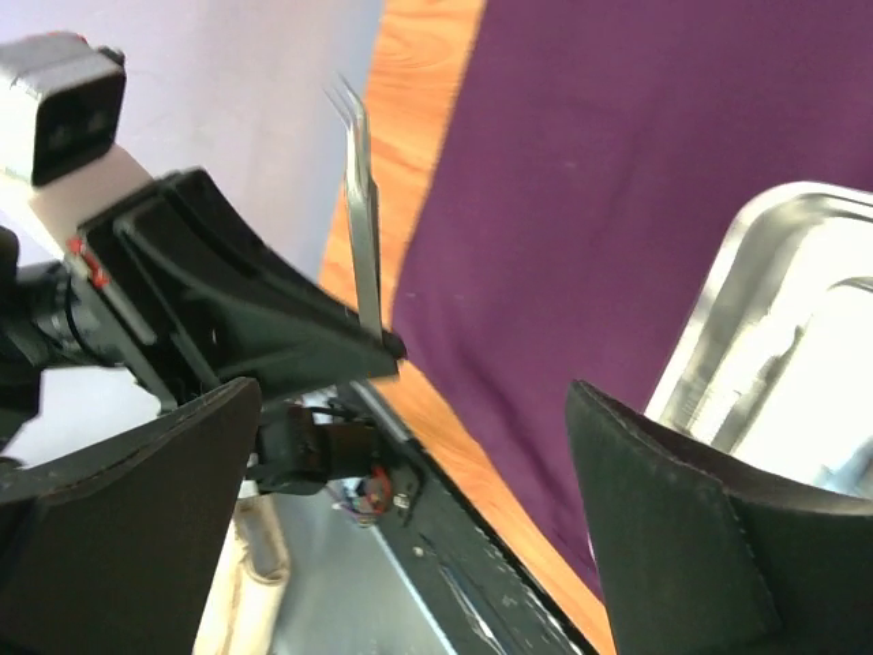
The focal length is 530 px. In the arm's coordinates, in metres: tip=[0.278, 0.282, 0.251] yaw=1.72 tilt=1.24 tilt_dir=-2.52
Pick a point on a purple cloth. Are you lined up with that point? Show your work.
Purple cloth: at (617, 128)
Where the gripper would land if it went straight down: (757, 395)
Gap right in the image ≈ -0.075 m
Gap up in the image ≈ 0.184 m
Image right, in the arm's axes = (cos(yaw), sin(yaw)) = (cos(1.72), sin(1.72)) = (-0.149, 0.989)
Image up, in the arm's axes = (-sin(yaw), cos(yaw)) = (-0.989, -0.149)
Move = gap right × image right + gap up × image up = -0.075 × (-0.149, 0.989) + 0.184 × (-0.989, -0.149) = (-0.171, -0.102) m
Goal = tip + move = (0.278, 0.282) + (-0.171, -0.102) = (0.107, 0.180) m
Distance to move = √((-0.171)² + (-0.102)²) = 0.199 m
Lined up (within 0.02 m)? 0.199 ≥ 0.02, so no
